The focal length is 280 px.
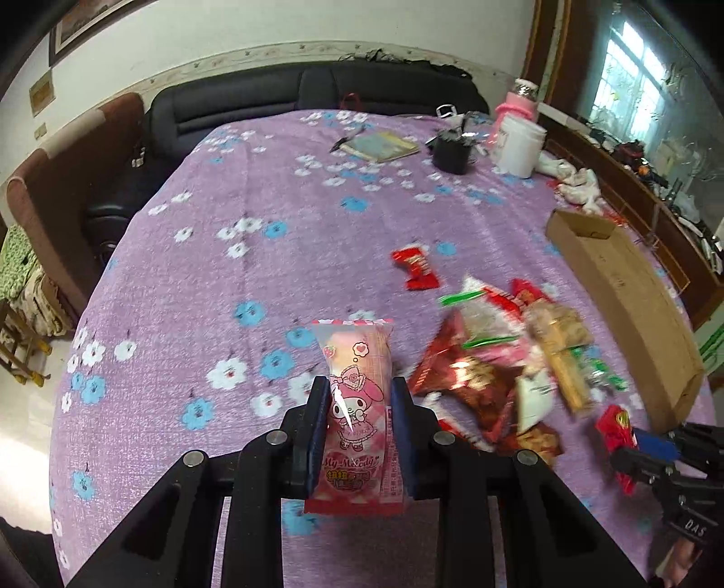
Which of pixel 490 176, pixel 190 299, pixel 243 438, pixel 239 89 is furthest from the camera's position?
pixel 239 89

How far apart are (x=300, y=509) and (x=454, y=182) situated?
40.5 cm

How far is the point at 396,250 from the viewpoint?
0.807 ft

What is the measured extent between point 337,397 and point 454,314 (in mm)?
99

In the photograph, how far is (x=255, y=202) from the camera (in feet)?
0.899

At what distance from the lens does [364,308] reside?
0.206m

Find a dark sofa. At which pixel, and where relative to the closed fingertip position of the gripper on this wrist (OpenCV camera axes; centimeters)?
(272, 100), offset (-40.9, -104.9, 86.7)

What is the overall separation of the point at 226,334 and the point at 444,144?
0.373 meters

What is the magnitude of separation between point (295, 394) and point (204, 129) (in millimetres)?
1455

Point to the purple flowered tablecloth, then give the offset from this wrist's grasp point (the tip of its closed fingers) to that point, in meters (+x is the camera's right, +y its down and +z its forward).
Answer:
[204,272], offset (-0.132, -0.069, 0.082)

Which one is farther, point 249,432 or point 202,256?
point 202,256

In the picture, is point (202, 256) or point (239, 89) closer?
point (202, 256)

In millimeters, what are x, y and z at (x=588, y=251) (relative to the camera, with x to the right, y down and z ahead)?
(262, -69, 231)

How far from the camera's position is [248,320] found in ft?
0.625

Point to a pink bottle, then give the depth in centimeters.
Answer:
(518, 104), 37.3 centimeters

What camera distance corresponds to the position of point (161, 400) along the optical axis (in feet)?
0.475

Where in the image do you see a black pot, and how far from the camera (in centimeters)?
(453, 152), 33.8 centimeters

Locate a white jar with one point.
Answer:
[521,145]

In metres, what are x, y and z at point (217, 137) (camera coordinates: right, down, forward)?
(-0.269, -0.335, 0.406)

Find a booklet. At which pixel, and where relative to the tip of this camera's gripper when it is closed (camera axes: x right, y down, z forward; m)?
(380, 145), offset (0.037, -0.305, 0.260)

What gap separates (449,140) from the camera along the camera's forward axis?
329 millimetres

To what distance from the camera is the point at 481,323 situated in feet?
0.563

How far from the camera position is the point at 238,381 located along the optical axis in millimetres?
162
